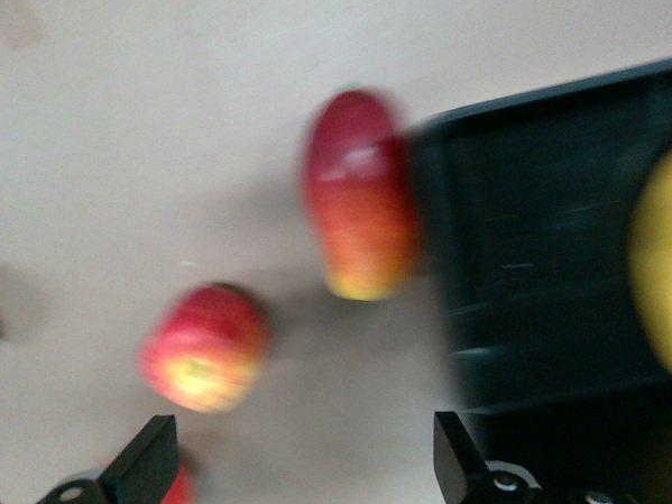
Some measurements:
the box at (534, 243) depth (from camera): 28 cm
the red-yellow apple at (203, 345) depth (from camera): 24 cm
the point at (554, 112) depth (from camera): 26 cm
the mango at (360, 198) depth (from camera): 22 cm
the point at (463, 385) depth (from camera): 32 cm
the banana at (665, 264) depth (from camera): 27 cm
